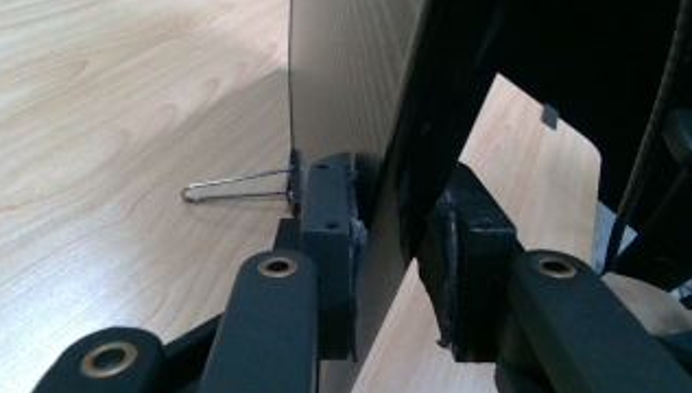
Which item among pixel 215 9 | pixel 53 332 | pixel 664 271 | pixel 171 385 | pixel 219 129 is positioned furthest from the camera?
pixel 664 271

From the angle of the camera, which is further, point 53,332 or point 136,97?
point 136,97

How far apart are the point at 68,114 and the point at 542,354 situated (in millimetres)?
310

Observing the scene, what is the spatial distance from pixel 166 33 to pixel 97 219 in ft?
0.600

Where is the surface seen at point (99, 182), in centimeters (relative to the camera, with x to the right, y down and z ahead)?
(-14.4, -0.8, 27.3)

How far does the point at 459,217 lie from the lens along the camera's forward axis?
0.083m

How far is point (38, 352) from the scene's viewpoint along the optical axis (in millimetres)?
212

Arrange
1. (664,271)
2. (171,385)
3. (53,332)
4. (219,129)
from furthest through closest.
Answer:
(664,271), (219,129), (53,332), (171,385)

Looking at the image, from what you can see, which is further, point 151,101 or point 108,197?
point 151,101

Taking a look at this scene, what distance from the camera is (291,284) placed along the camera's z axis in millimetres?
70

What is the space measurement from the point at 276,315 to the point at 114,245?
225mm

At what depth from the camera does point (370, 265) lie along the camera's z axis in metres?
0.103

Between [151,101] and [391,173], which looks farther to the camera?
[151,101]

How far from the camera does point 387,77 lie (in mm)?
82

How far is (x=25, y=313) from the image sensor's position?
0.715ft

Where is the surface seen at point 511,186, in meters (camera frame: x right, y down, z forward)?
(0.159, -0.010, 0.457)

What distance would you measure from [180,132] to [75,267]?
11.7 centimetres

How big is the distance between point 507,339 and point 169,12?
40.0 centimetres

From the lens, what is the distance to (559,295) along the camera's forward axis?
6.7 centimetres

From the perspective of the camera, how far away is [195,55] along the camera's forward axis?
14.63 inches

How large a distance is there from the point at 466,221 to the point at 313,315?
3.1 centimetres

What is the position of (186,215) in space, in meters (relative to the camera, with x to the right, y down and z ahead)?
(-0.096, 0.011, 0.285)

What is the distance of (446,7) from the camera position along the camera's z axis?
0.206 ft
